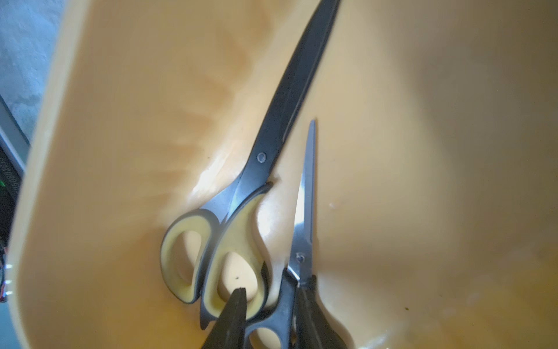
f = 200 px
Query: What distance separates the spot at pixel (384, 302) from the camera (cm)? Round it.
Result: 10 cm
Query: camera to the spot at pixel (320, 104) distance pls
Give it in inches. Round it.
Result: 4 in
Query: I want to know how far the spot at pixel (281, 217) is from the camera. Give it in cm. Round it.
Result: 11 cm
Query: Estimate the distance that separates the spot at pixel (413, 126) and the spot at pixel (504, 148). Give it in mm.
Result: 34 mm
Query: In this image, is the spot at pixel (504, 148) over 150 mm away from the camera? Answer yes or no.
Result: no
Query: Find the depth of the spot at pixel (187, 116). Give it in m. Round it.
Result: 0.09 m
